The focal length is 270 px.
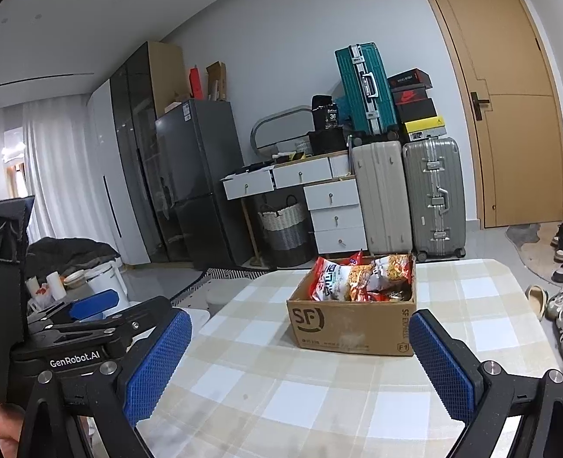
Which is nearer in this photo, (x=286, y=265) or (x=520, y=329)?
(x=520, y=329)

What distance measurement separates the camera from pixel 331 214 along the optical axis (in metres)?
1.719

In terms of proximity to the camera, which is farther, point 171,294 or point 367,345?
point 171,294

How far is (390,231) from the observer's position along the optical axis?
1.570m

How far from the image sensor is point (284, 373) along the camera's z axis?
0.378 m

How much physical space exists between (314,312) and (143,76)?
108.87 inches

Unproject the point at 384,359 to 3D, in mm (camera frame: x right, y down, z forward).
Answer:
(152, 195, 340)

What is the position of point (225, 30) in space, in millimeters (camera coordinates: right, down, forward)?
(-601, -1980, 2072)

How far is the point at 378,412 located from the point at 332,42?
233.3 cm

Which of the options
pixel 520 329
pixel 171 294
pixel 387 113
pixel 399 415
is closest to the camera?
pixel 399 415

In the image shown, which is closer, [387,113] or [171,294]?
[387,113]

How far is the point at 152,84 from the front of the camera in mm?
2039

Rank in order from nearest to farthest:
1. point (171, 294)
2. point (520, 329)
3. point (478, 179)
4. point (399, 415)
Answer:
point (399, 415)
point (520, 329)
point (478, 179)
point (171, 294)

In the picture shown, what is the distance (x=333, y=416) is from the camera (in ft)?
0.889

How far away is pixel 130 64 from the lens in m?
2.098

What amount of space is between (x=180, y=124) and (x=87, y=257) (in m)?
1.263

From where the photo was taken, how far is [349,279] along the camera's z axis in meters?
0.370

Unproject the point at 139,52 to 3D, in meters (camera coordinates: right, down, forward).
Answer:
(-1.504, -1.819, 2.003)

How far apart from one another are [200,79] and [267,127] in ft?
3.140

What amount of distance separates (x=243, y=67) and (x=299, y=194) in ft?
4.442

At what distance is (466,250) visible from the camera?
1457 mm

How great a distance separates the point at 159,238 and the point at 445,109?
115.84 inches

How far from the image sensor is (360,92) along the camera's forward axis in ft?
4.689
